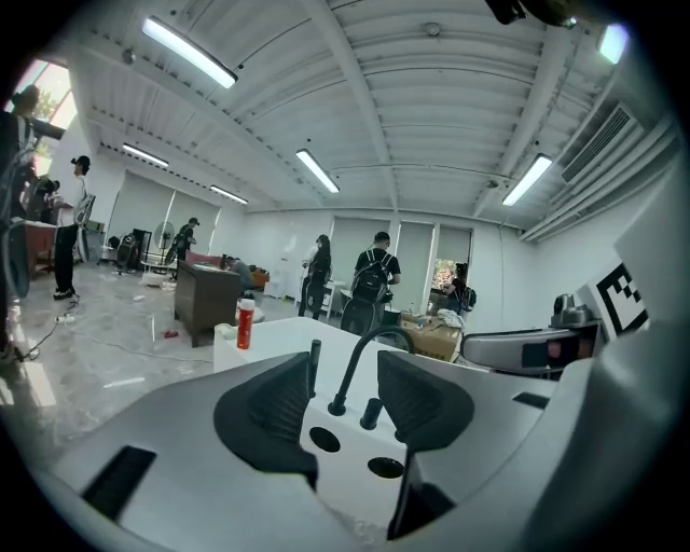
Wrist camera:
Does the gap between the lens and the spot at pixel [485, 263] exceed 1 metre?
Yep
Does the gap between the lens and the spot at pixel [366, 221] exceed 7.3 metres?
Nope
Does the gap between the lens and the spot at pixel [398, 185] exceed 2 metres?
Yep
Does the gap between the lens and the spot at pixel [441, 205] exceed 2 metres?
Yep
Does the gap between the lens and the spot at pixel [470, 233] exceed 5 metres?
Nope
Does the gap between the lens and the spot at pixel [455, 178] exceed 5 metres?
Nope
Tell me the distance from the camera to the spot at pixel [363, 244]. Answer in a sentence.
From the viewpoint of this photo, the spot at pixel [363, 244] is 4.52 metres away.
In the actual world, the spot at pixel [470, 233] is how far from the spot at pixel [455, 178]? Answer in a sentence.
A string stretched from the spot at pixel [470, 233] to the spot at pixel [455, 178] would measure 1.71 metres.
